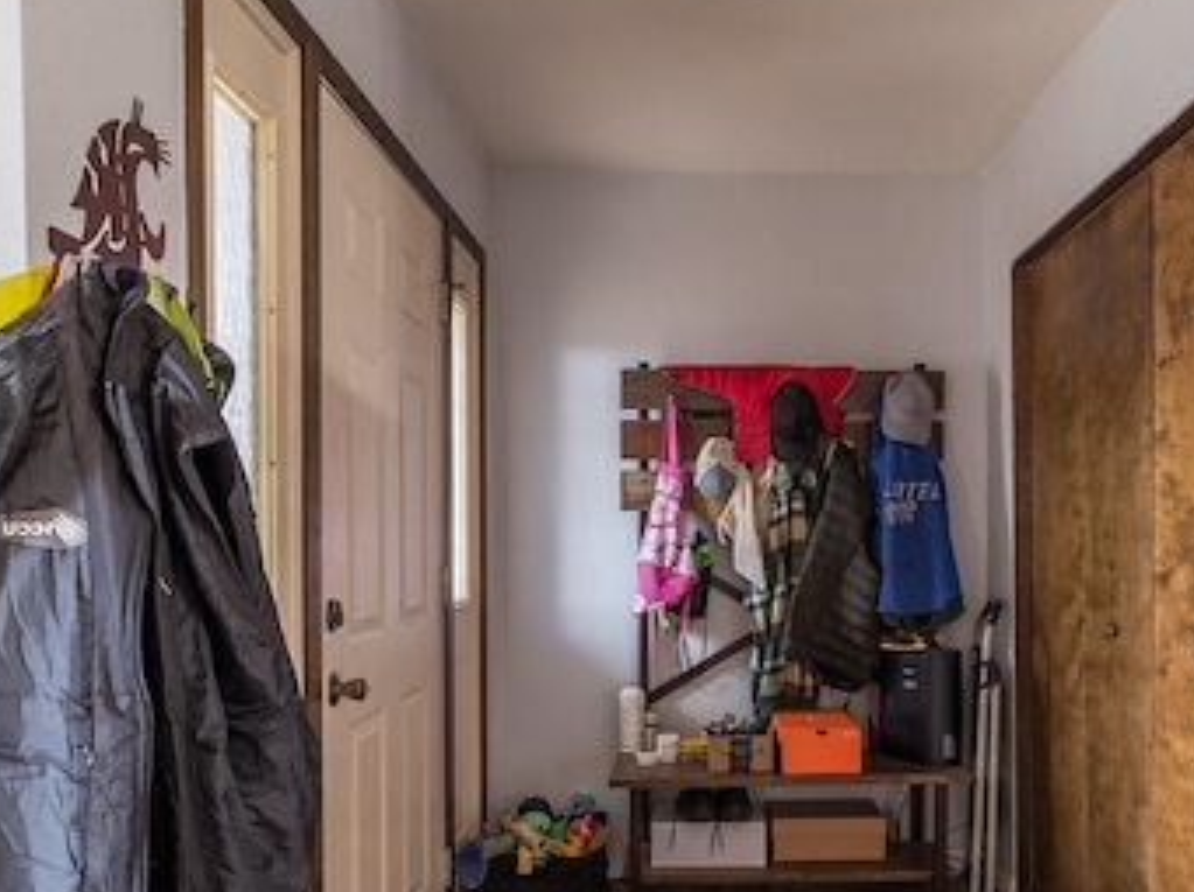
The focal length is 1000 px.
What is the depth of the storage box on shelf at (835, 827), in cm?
325.4
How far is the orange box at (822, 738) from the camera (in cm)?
316.6
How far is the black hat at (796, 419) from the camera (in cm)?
333.8
